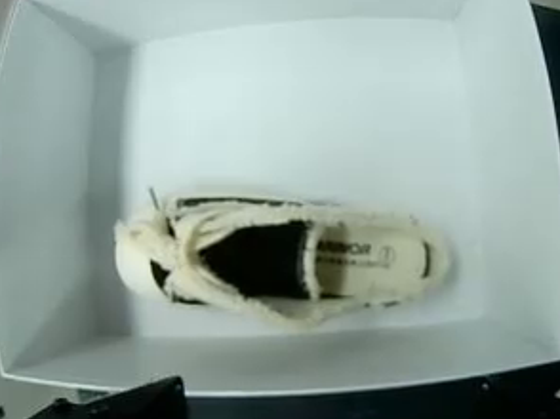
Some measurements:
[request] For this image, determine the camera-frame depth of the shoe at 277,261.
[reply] 28.9 cm.
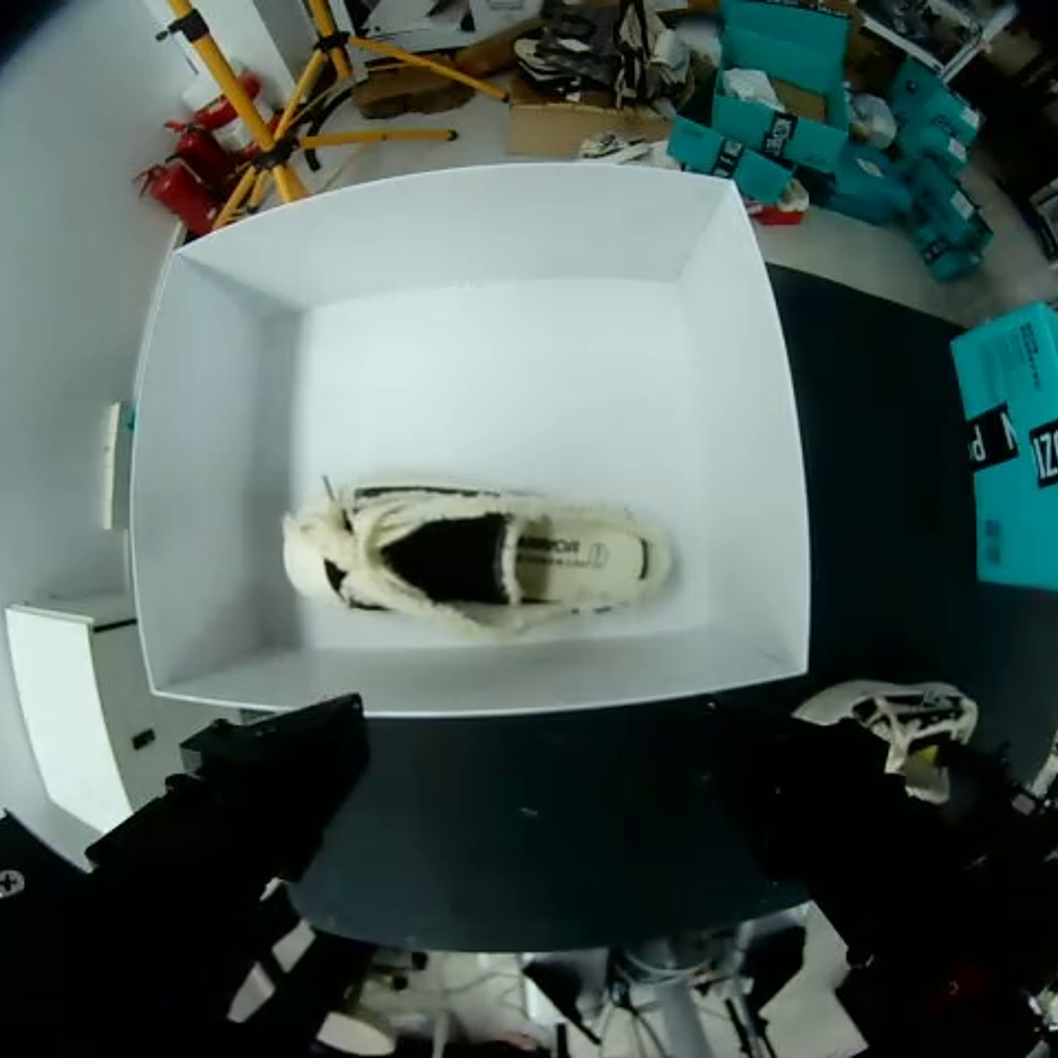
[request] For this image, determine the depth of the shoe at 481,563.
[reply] 28.0 cm.
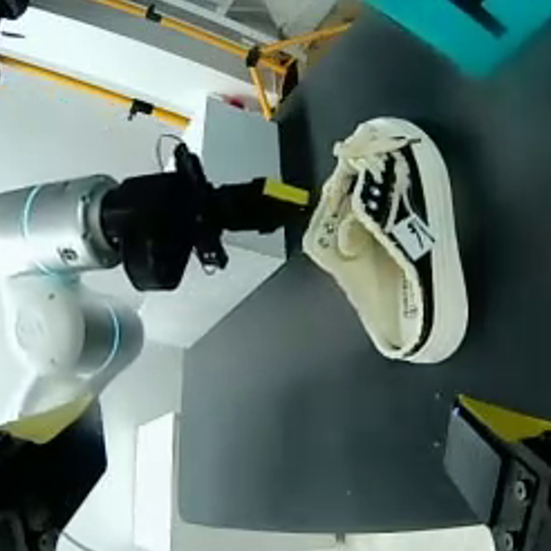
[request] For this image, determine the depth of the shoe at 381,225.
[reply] 37.1 cm.
